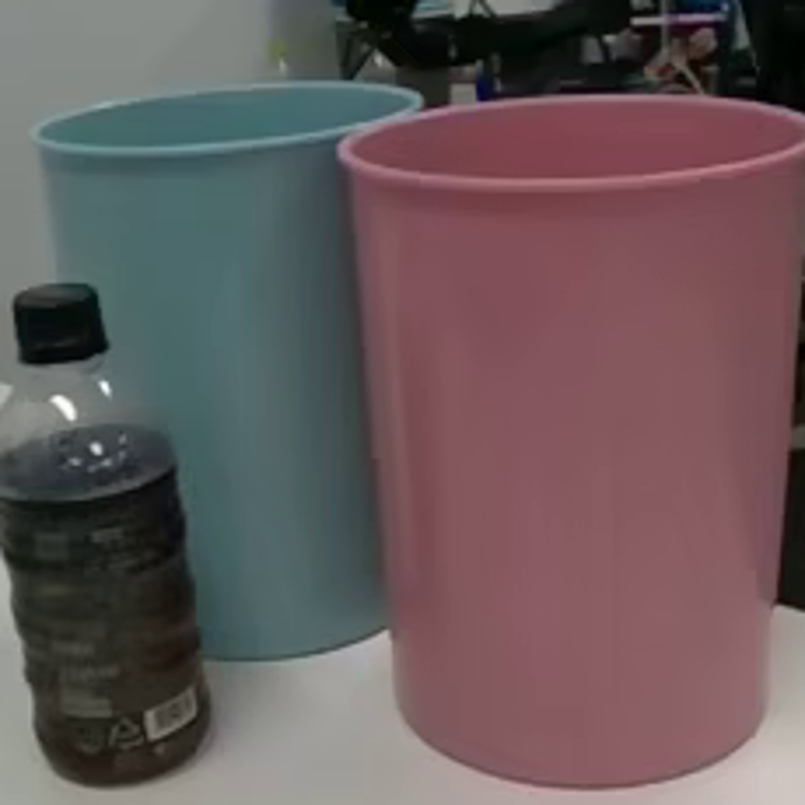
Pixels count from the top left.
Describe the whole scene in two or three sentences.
A pink bin stands at the front right of a white surface, partly overlapping a blue-green bin behind it on the left. A clear bottle with a black cap and dark contents stands at the front left. Behind them are a plain grey wall and a blurry, cluttered dark area.
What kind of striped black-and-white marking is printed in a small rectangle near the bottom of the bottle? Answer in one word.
Barcode
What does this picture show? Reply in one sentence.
Two plastic bins, one blue-green and one pink, stand on a white surface with a bottle of dark liquid beside them.
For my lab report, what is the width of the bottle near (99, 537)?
Roughly 0.065 metres.
